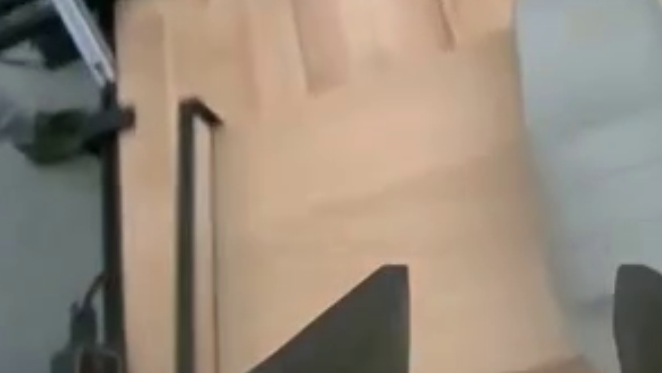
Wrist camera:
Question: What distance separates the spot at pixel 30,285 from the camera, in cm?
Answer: 183.4 centimetres

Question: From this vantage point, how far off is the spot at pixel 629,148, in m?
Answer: 0.293 metres

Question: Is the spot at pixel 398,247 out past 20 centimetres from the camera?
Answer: yes

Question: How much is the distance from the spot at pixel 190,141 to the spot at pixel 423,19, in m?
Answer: 0.277 metres

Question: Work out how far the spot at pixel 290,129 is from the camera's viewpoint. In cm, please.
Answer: 45.8 centimetres

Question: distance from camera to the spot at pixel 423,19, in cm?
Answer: 63.7 centimetres

